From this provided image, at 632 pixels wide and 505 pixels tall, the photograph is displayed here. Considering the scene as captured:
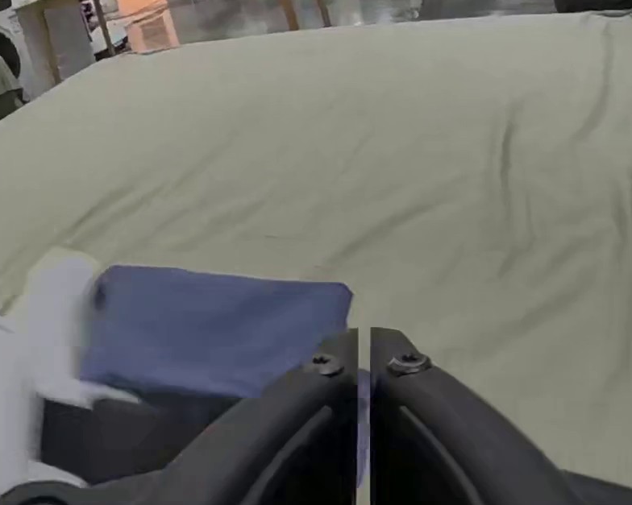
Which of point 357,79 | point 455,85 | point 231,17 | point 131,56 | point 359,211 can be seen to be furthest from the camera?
point 231,17

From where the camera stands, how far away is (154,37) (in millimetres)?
4186

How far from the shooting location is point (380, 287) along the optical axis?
34.9cm

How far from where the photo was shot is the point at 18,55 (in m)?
2.266

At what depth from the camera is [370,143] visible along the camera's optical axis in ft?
1.727

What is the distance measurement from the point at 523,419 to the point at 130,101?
926 millimetres

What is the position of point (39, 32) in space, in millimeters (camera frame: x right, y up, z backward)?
(-1725, 1209, -2239)

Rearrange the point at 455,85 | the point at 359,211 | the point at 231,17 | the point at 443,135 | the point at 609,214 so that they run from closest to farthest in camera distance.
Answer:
the point at 609,214, the point at 359,211, the point at 443,135, the point at 455,85, the point at 231,17

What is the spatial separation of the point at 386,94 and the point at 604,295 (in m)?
0.451

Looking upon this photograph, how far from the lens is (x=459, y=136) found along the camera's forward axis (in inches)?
19.56

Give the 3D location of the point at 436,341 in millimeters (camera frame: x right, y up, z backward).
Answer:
(79, -62, -301)

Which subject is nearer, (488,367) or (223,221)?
(488,367)

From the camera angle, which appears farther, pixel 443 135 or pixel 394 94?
pixel 394 94

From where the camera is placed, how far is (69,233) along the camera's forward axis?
507 mm

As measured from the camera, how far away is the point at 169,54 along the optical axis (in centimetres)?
117.2

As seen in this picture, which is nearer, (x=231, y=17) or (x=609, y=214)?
(x=609, y=214)

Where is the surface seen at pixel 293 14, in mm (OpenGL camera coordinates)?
(-115, 1035, -1813)

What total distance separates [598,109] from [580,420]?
416 millimetres

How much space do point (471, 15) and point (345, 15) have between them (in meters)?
1.078

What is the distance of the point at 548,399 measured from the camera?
24.7cm

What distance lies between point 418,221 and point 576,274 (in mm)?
145

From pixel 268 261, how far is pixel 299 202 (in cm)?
8.7

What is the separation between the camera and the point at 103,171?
2.060ft
